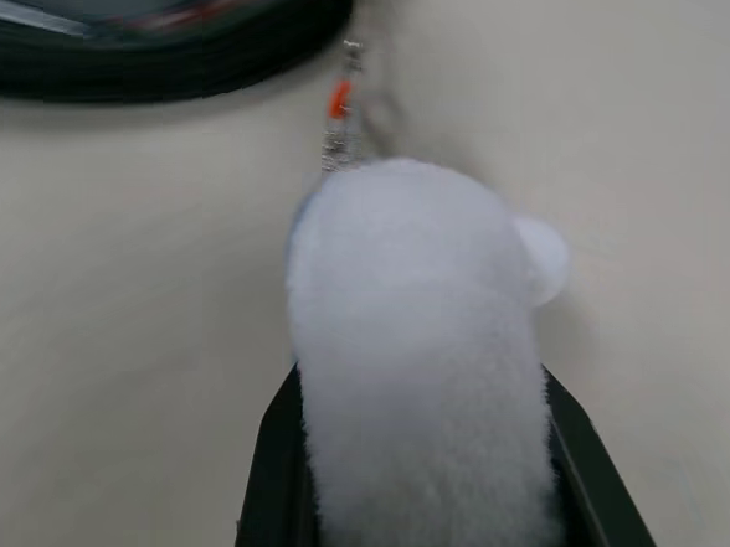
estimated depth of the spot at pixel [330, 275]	0.070 metres
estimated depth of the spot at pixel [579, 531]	0.061 metres
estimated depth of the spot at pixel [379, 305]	0.065 metres
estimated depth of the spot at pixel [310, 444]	0.065 metres
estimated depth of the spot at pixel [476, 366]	0.063 metres
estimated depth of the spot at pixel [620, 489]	0.063 metres
